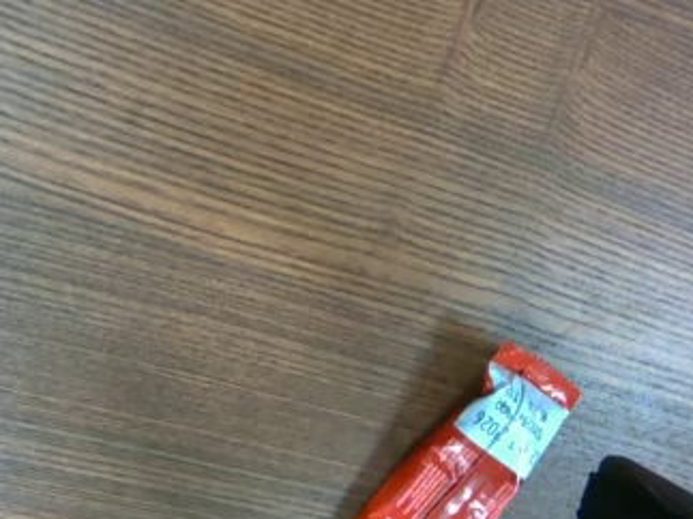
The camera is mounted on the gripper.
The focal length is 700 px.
Input: Which one's further back, pixel x=417, y=221 or pixel x=43, y=294?
Output: pixel x=417, y=221
Input: Let me know the depth of pixel x=657, y=71.
Output: roughly 219 millimeters
Input: Can you tell how far pixel x=350, y=149 is from the camera?
Output: roughly 194 millimeters
Input: At what distance from the camera does pixel x=616, y=277 appear?
Output: roughly 225 millimeters
Input: Guess how far pixel x=110, y=397 is from the lens.
Output: roughly 184 millimeters
Input: Find the distance between pixel x=121, y=496 and the camera.
Output: roughly 189 millimeters
Input: Straight-line distance, pixel x=657, y=71 to pixel x=616, y=277?
Output: roughly 62 millimeters
Input: Straight-line distance, pixel x=350, y=149 to pixel x=43, y=294?
Output: roughly 92 millimeters
